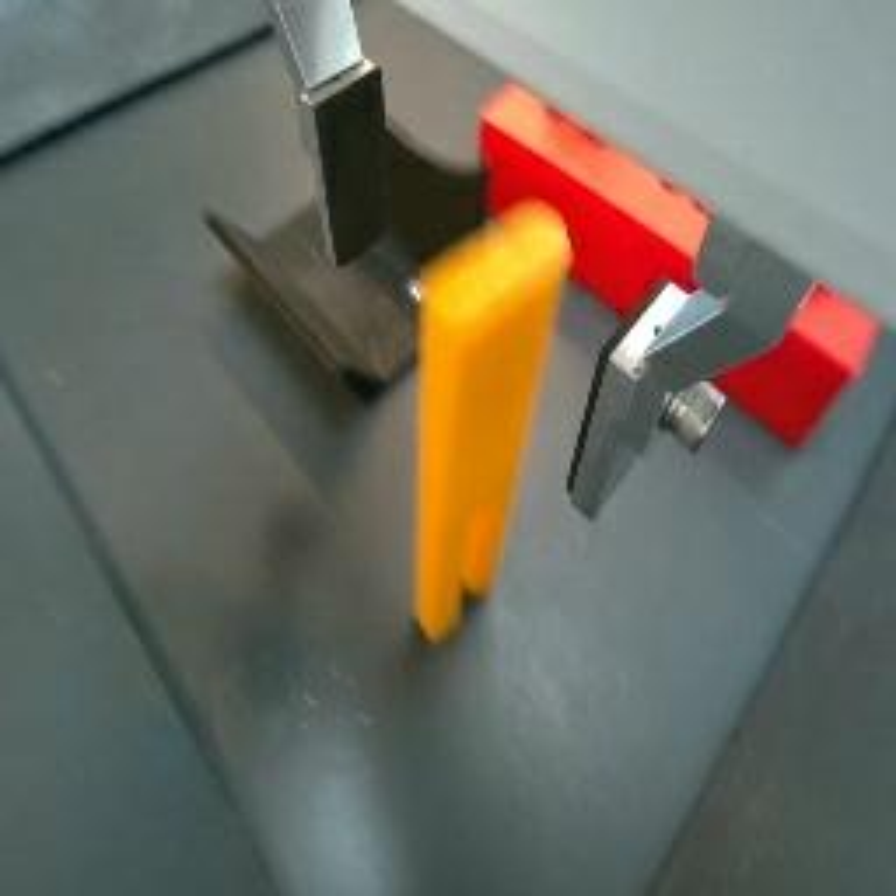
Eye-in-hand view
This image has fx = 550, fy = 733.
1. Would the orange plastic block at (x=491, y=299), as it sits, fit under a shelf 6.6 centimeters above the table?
No.
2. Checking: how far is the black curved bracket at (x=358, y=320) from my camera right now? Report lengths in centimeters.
31.7 centimeters.
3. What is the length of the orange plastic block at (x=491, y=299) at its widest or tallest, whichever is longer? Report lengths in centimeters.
21.9 centimeters.
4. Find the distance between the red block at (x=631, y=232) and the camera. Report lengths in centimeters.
30.4 centimeters.
